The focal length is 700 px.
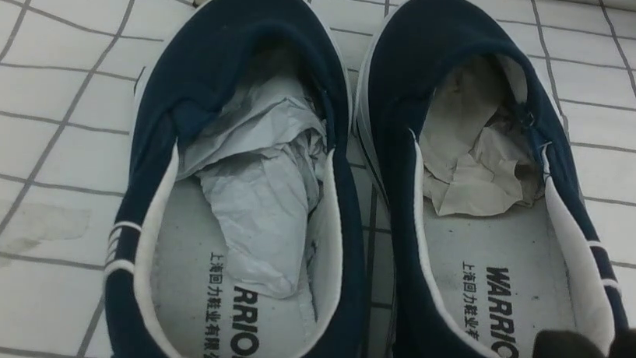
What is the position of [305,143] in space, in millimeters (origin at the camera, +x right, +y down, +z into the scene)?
(-4, -12, 248)

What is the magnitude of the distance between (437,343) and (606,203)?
7.30 inches

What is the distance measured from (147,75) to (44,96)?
5.0cm

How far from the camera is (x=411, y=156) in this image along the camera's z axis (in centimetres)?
23.6

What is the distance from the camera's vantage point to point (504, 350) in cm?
22.8

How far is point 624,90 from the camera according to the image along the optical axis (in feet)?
1.298

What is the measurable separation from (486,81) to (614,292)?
0.114 m

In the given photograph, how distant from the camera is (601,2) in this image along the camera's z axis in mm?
473

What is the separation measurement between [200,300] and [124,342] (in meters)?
0.068

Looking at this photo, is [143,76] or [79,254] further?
[143,76]

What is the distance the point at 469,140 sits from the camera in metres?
0.284

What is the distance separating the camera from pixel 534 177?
0.840ft

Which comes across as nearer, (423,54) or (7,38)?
(423,54)

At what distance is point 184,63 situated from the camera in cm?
26.2

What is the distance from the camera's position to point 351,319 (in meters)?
0.181

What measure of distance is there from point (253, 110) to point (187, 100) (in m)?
0.023

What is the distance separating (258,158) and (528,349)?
0.113m

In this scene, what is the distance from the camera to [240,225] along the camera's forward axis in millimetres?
244

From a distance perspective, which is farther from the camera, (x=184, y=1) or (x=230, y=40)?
(x=184, y=1)

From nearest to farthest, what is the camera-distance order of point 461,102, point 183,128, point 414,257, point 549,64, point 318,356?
point 318,356
point 414,257
point 183,128
point 461,102
point 549,64

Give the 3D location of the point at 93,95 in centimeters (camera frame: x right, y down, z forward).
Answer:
(-10.8, -4.0, 34.2)

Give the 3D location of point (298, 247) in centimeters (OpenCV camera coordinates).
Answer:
(-0.7, 2.4, 24.0)

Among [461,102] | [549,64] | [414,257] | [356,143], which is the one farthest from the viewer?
[549,64]
